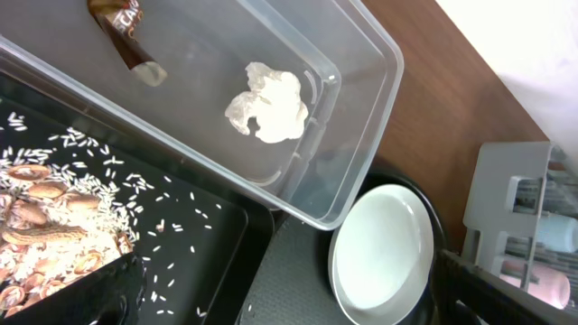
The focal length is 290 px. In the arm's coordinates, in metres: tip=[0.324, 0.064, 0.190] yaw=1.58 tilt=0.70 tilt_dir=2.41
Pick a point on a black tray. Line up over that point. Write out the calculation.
Black tray: pixel (213, 272)
Where the gripper would land: (180, 207)
Gap right in the image ≈ 0.032 m
Gap up in the image ≈ -0.065 m
Image right, in the arm's axes = (cos(yaw), sin(yaw)) = (cos(1.58), sin(1.58)) = (-0.009, 1.000)
Image up, in the arm's axes = (-sin(yaw), cos(yaw)) = (-1.000, -0.009)
Move = gap right × image right + gap up × image up = 0.032 × (-0.009, 1.000) + (-0.065) × (-1.000, -0.009) = (0.065, 0.033) m
New position = tip + move = (0.324, 0.064) + (0.065, 0.033) = (0.389, 0.097) m
Distance to move = √(0.065² + 0.033²) = 0.073 m
Lined up before the move (within 0.02 m)? 0.073 ≥ 0.02, so no
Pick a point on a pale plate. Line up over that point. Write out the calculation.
Pale plate: pixel (382, 242)
Where the gripper would land: (180, 207)
Gap right in the image ≈ 0.265 m
Gap up in the image ≈ -0.060 m
Image right, in the arm's axes = (cos(yaw), sin(yaw)) = (cos(1.58), sin(1.58)) = (-0.009, 1.000)
Image up, in the arm's axes = (-sin(yaw), cos(yaw)) = (-1.000, -0.009)
Move = gap right × image right + gap up × image up = 0.265 × (-0.009, 1.000) + (-0.060) × (-1.000, -0.009) = (0.058, 0.266) m
New position = tip + move = (0.324, 0.064) + (0.058, 0.266) = (0.382, 0.330) m
Distance to move = √(0.058² + 0.266²) = 0.272 m
Lined up before the move (within 0.02 m)? 0.272 ≥ 0.02, so no
